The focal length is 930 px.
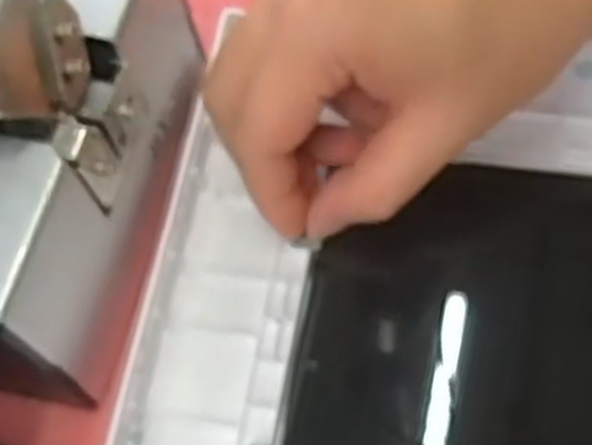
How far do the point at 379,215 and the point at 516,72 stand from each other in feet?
0.189

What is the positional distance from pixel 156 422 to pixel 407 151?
10.9cm

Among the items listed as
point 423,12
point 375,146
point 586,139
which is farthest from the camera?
point 586,139

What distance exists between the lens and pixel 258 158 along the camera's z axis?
0.265 meters

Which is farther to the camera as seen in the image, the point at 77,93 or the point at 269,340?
the point at 269,340

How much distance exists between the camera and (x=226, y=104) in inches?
10.57

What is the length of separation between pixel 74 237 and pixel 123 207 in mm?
24

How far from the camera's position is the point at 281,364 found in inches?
11.06

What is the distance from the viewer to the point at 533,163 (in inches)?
11.83

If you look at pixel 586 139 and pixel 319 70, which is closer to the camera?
pixel 319 70

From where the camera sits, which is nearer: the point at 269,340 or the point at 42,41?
the point at 42,41

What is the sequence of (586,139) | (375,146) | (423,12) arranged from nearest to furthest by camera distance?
1. (423,12)
2. (375,146)
3. (586,139)

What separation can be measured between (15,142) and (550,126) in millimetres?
169

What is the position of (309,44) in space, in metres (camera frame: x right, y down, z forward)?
(0.004, -0.046, 0.242)

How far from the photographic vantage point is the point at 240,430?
0.273 m

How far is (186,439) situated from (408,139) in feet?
0.358

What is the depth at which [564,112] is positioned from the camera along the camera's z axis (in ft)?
1.009

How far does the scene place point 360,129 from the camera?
298mm

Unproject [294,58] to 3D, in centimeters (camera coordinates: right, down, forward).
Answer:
(0.0, -4.3, 24.3)

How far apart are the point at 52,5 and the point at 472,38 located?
4.32 inches

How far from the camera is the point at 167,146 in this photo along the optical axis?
29.8 cm

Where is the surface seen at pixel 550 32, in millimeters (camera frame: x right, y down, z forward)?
(68, -51, 246)

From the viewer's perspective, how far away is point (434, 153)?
0.264 metres
